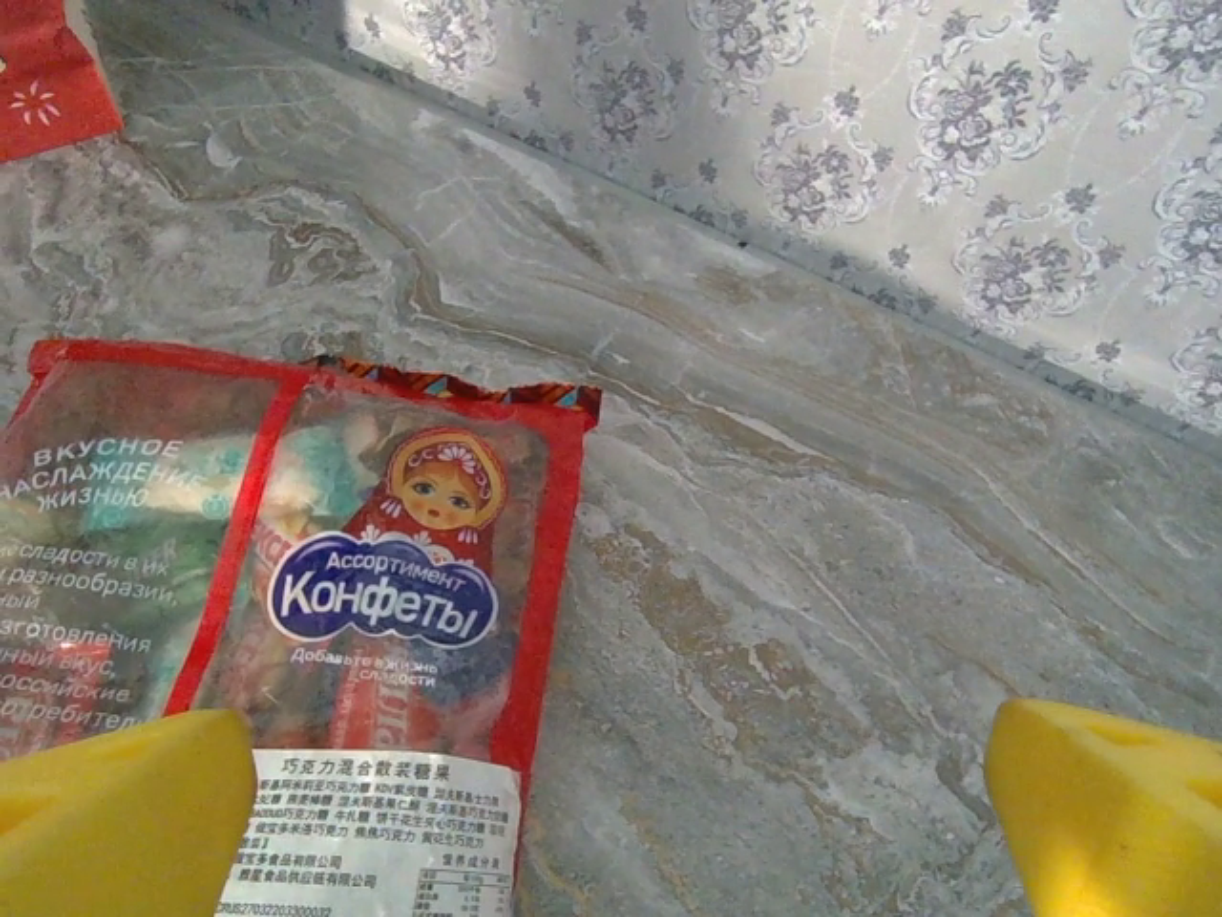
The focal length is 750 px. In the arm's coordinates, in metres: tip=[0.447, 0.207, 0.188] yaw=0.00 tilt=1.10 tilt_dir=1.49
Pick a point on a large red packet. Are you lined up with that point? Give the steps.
Large red packet: at (316, 549)
Spot straight below the gripper: (545, 905)
Gap right in the picture ~ -0.077 m
Gap up in the picture ~ 0.089 m
Picture right, in the arm's axes = (cos(yaw), sin(yaw)) = (cos(0.00), sin(0.00)) = (1.000, 0.000)
Picture up, in the arm's axes = (-sin(yaw), cos(yaw)) = (0.000, 1.000)
Move = gap right * picture right + gap up * picture up = -0.077 * (1.000, 0.000) + 0.089 * (0.000, 1.000) = (-0.077, 0.089) m
Goal = tip + move = (0.447, 0.207) + (-0.077, 0.089) = (0.370, 0.296) m
Distance to move = sqrt((-0.077)**2 + 0.089**2) = 0.118 m
Lined up (within 0.02 m)? 0.118 >= 0.02, so no
